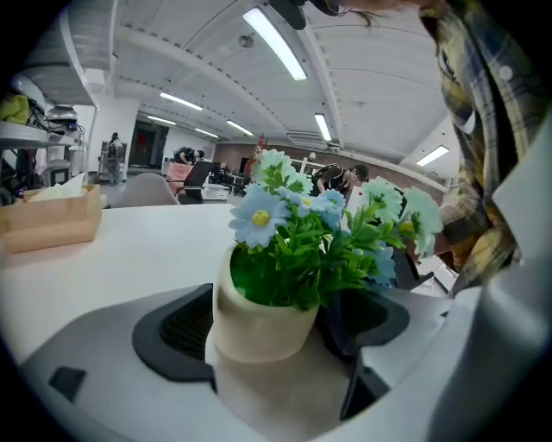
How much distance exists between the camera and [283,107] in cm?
275.6

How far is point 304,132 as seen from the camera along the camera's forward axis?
148.85 inches

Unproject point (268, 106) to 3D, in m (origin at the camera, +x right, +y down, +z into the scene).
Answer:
(-0.298, -3.046, 2.857)

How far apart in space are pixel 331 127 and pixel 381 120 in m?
1.43

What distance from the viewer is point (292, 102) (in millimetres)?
2436

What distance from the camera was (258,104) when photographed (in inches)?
107.76

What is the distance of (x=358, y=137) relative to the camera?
3.01m

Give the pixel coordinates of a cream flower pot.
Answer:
(258,324)

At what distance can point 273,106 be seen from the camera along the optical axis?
110.44 inches

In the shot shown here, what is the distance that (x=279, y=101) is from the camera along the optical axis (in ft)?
8.28

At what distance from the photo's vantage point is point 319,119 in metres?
2.33

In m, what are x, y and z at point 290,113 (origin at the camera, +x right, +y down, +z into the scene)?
(0.287, -2.908, 2.986)
